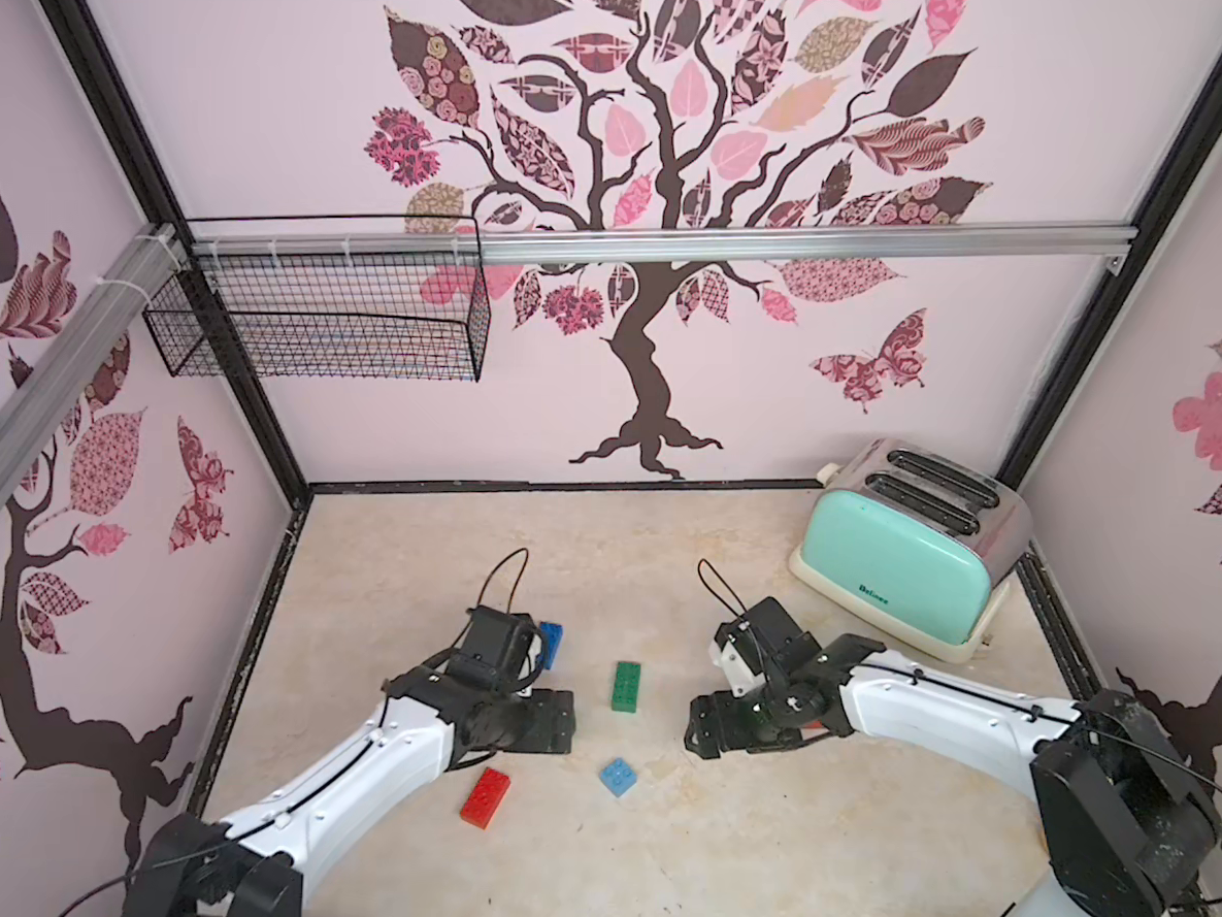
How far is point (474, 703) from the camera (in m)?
0.621
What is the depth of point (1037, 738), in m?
0.497
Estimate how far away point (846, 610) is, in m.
1.064
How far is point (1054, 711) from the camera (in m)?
0.512
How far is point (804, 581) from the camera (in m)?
1.091
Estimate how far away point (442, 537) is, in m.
1.177
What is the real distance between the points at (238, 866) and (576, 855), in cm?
48.0
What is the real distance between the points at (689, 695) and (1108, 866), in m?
0.575
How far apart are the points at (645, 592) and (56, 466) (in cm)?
70.9
